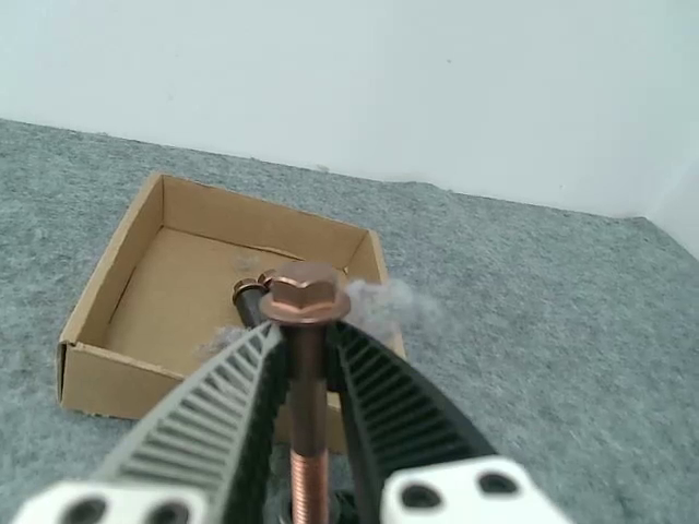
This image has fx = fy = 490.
**Is point (413, 99) nearer the camera than point (655, 461), or is it the reverse?**
Should be point (655, 461).

**Let me know the depth of point (258, 155). No need to be exact.**
Estimated at 17in.

**Give me the range from the camera to point (99, 230). No need to be exact.**
Estimated at 12in.

**Of point (622, 102) and point (381, 124), which has the smaller depth?**
Point (381, 124), it seems.

**Tell me how far into the scene point (541, 379) sits, measured from the camera. No need to be exact.**
About 12in.

**How far apart are point (622, 102) and point (381, 124) in real space, point to point? No need to be exact.**
The distance is about 11in.

